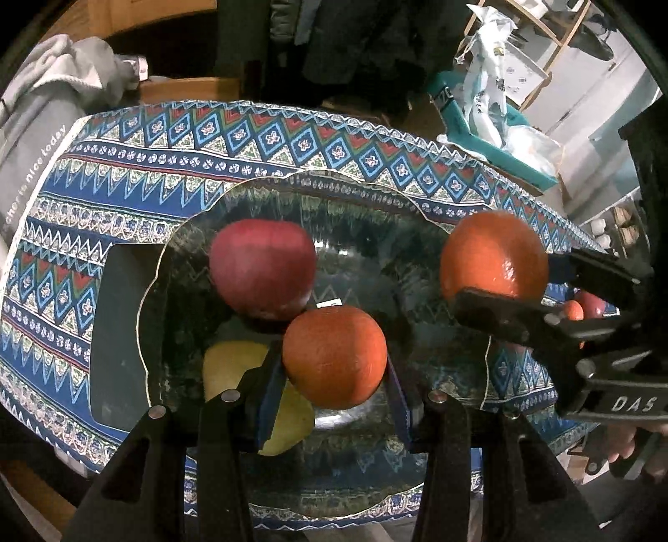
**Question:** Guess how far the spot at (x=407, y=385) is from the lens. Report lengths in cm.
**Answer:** 8.4

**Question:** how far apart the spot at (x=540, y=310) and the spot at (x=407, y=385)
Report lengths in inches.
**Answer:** 2.3

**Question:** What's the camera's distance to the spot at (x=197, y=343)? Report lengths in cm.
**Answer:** 17.3

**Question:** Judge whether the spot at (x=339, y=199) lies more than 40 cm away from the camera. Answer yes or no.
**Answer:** no

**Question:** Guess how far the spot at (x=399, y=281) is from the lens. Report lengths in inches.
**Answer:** 8.7

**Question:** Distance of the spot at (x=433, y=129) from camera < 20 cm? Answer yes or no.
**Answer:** no

